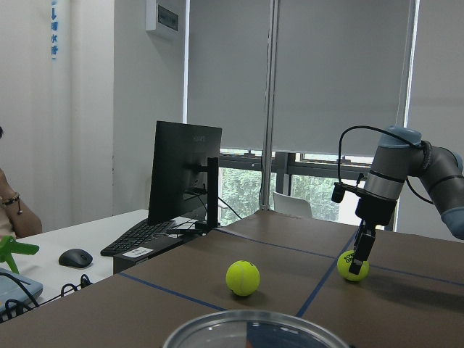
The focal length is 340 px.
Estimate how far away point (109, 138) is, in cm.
227.3
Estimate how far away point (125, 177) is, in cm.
238.9
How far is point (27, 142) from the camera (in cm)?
247.6
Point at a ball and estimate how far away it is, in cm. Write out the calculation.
Pixel: (242, 275)
Opposite edges: (230, 265), (255, 290)
Apparent span = sqrt((255 - 230)^2 + (290 - 265)^2) = 35 px
Actual span: about 6.8 cm
Depth = focal length * actual span / apparent span = 340 * 6.8 / 35 = 66.1 cm
